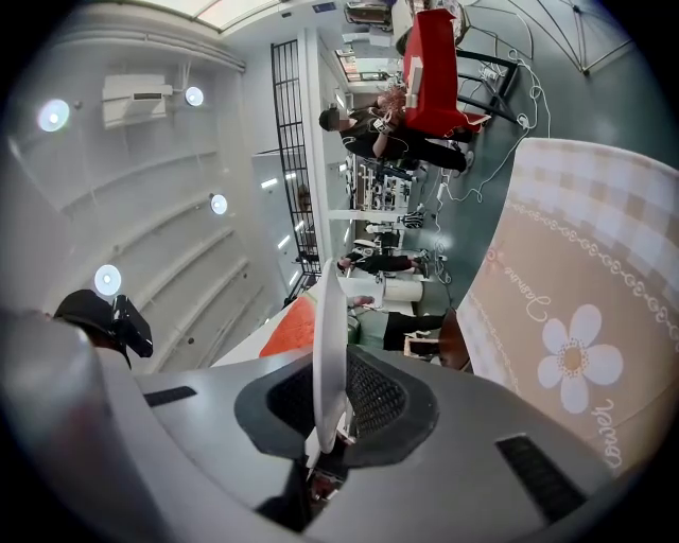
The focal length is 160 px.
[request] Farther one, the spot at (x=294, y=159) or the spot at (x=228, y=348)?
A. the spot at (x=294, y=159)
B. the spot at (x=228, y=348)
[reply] B
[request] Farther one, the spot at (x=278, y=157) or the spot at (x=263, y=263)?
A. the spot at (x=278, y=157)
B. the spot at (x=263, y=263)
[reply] B
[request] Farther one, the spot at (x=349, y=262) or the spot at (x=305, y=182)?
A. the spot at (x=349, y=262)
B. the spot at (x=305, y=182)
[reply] B
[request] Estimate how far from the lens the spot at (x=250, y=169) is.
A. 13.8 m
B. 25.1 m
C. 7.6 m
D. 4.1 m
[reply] D
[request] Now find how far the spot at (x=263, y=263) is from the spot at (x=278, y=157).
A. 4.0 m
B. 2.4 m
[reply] A
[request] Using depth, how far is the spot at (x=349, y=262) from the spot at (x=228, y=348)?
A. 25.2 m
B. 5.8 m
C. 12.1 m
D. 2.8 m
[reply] B
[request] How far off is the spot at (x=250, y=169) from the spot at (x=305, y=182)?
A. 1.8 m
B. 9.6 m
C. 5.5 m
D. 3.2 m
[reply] A
